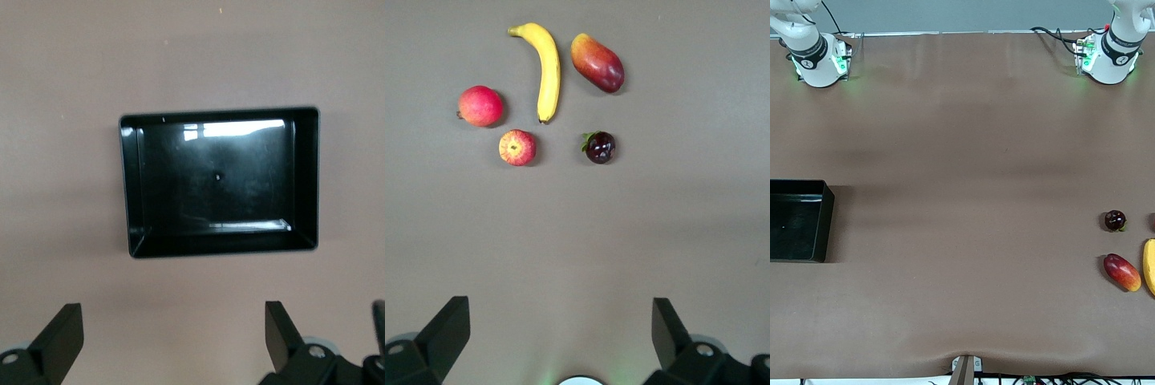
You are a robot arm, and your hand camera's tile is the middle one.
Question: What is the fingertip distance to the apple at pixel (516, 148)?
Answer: 0.448 metres

